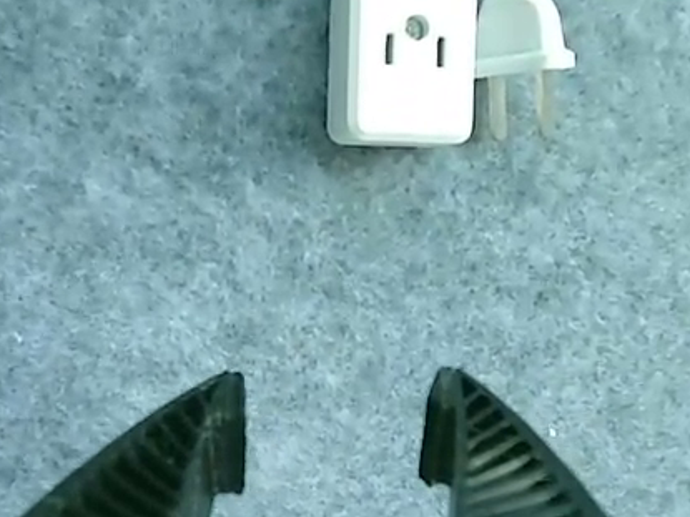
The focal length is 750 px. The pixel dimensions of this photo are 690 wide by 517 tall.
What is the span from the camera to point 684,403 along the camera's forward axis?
223 millimetres

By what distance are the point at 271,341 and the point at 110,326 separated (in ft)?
0.13

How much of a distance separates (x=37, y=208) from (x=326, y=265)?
0.07m

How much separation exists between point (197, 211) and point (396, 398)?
0.232 ft

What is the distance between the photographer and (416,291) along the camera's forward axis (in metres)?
0.19

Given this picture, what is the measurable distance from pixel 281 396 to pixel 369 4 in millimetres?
95

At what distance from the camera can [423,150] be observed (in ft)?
0.62

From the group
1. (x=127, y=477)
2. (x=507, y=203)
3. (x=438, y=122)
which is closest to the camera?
(x=127, y=477)

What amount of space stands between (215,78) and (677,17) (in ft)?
0.41

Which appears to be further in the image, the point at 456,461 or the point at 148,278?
the point at 148,278

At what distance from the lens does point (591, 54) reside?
0.655 feet

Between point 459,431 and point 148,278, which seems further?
point 148,278

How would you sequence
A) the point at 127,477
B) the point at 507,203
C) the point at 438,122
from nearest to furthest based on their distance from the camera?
the point at 127,477 → the point at 438,122 → the point at 507,203

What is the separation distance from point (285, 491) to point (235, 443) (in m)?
0.08

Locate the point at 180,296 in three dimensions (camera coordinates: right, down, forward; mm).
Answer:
(-39, 9, 177)

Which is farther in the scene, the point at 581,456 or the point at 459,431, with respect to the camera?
the point at 581,456

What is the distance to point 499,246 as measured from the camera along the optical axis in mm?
200

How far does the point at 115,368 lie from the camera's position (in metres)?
0.17

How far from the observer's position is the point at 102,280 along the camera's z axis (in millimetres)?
172

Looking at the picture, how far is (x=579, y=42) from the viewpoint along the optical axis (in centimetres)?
19.8

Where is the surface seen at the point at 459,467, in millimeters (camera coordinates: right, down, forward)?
(16, 29, 104)

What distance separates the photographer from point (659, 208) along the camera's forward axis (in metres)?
0.21

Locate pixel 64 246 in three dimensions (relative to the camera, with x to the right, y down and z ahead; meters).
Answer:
(-0.064, -0.003, 0.168)
